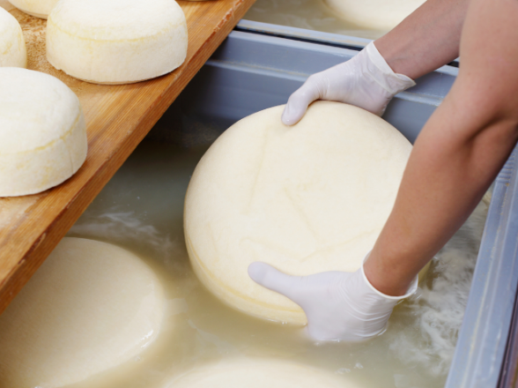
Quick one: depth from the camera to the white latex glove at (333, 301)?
About 0.756 m from the camera.
